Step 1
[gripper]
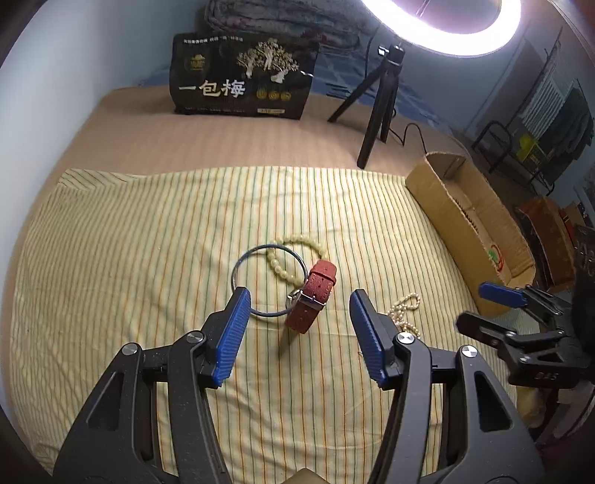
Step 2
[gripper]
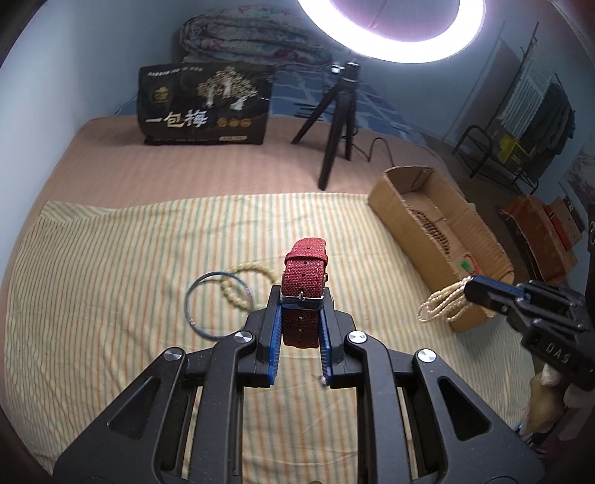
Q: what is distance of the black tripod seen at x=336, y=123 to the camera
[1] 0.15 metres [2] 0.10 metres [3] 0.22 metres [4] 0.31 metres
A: 4
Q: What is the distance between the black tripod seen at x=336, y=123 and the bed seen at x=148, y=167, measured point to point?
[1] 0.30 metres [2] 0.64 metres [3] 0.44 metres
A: 1
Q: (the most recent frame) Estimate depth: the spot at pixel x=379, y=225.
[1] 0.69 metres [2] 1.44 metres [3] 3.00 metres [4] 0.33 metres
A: 4
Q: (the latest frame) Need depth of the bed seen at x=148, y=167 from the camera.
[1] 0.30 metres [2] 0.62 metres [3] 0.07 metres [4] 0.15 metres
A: 1
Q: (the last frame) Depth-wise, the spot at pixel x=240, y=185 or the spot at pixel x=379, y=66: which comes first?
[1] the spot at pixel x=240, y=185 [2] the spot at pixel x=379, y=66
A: 1
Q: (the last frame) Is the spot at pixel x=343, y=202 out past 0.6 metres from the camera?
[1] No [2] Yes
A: 1
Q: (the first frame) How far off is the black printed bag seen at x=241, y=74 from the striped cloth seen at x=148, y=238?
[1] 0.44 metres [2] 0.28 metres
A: 2
